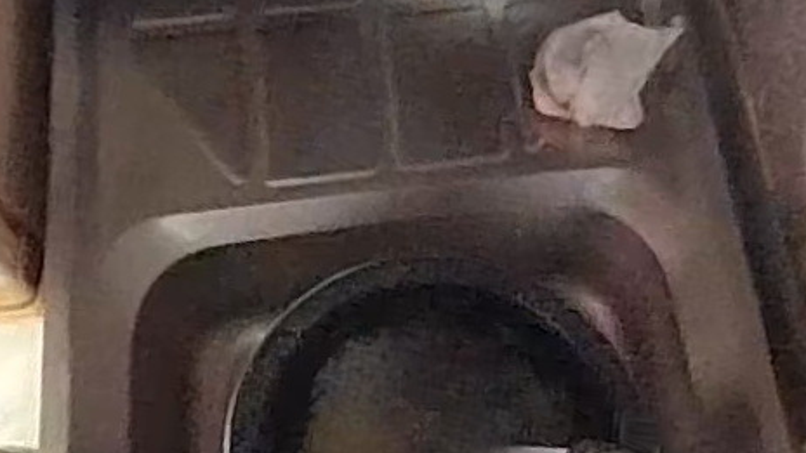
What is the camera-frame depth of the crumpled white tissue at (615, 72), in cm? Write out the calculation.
Edge pixels: (539, 45), (674, 45)
Physical size parallel to the image plane ≈ 10.4 cm
Size in pixels = 674 - 539 = 135 px
Focal length ≈ 1010 px
Depth = focal length · physical size / size in pixels = 1010 · 10.4 / 135 = 77.8 cm
